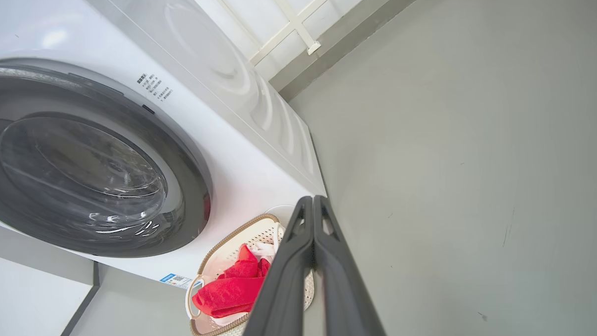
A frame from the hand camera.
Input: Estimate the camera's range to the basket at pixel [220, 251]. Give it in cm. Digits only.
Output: 65.3
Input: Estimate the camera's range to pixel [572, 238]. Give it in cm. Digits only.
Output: 30.9
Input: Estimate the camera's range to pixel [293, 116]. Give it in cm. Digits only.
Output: 81.4
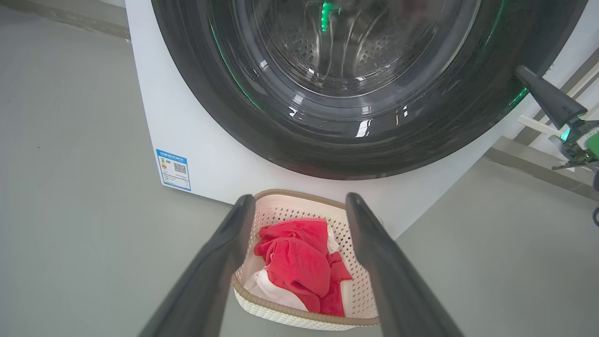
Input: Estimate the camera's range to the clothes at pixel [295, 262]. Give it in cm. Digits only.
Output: 33.1
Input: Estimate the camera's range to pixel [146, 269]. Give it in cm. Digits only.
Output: 42.0
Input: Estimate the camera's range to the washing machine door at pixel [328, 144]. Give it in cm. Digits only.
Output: 36.7
